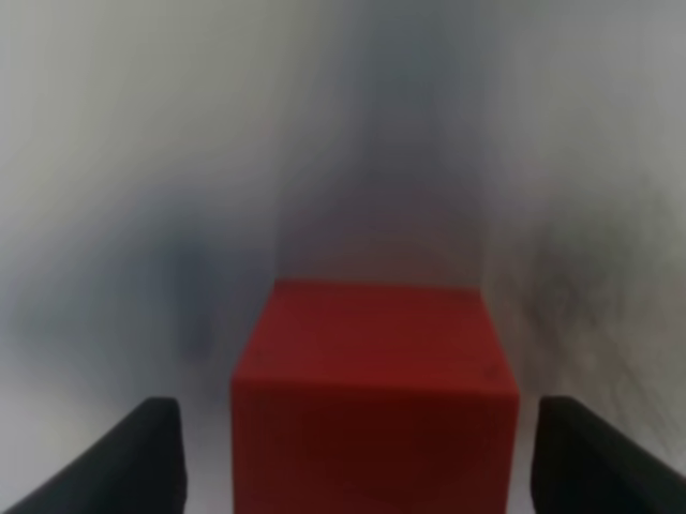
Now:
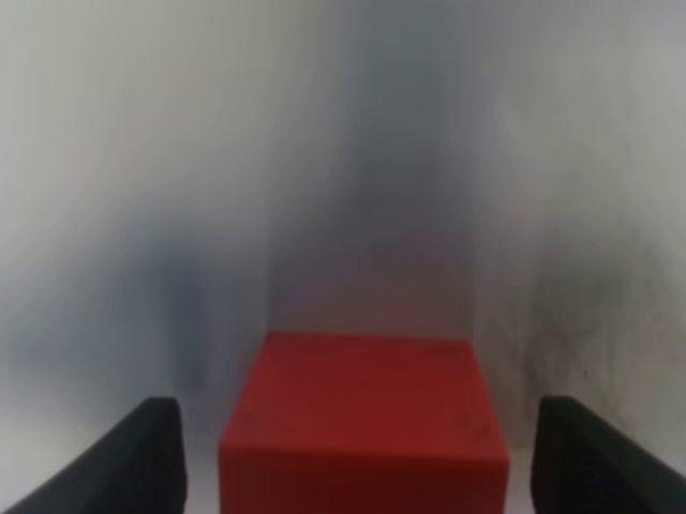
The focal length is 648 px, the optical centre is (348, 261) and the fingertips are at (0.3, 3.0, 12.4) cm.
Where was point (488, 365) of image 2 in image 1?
[496, 313]
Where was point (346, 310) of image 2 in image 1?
[356, 260]
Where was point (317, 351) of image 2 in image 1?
[327, 299]
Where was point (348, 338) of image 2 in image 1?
[357, 288]
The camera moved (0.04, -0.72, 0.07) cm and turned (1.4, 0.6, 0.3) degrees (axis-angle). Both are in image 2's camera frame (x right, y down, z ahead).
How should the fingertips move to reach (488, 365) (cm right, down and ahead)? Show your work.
Match in image 1: (496, 313)
Lens distortion: small
Corrected for the turn = (496, 313) rotated by (-1.4, -0.6, -0.3) degrees = (490, 328)
Parallax in y = 328 − 365 = -37 px
Pixels from centre = 328 − 261 = 67 px
Depth = (focal length × move down − pixels from centre × move ahead) / parallax = (648 × (-0.72) − 67 × 0.07) / (-37) = (-466.56 − 4.69) / (-37) = -471.25 / (-37) = 12.7 cm
Right of the camera = (x − centre x) × depth / focal length = (488 − 348) × 12.7 / 648 = 2.7 cm
Down from the camera = (y − centre y) × depth / focal length = (365 − 261) × 12.7 / 648 = 2.0 cm
Offset = (right, down, depth) − fingertips = (2.7, 2.0, 12.7) − (0.3, 3.0, 12.4) = (2.4, -1.0, 0.3) cm
Between the fingers? maybe
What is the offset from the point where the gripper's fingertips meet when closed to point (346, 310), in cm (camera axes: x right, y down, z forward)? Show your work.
Match in image 1: (356, 260)
Lens distortion: small
Corrected for the turn = (356, 260) rotated by (-1.4, -0.6, -0.3) degrees = (349, 276)
Parallax in y = 276 − 310 = -34 px
Pixels from centre = 276 − 261 = 15 px
Depth = (focal length × move down − pixels from centre × move ahead) / parallax = (648 × (-0.72) − 15 × 0.07) / (-34) = (-466.56 − 1.05) / (-34) = -467.61 / (-34) = 13.8 cm
Right of the camera = (x − centre x) × depth / focal length = (346 − 348) × 13.8 / 648 = 0.0 cm
Down from the camera = (y − centre y) × depth / focal length = (310 − 261) × 13.8 / 648 = 1.0 cm
Offset = (right, down, depth) − fingertips = (0.0, 1.0, 13.8) − (0.3, 3.0, 12.4) = (-0.3, -2.0, 1.4) cm
Between the fingers? no
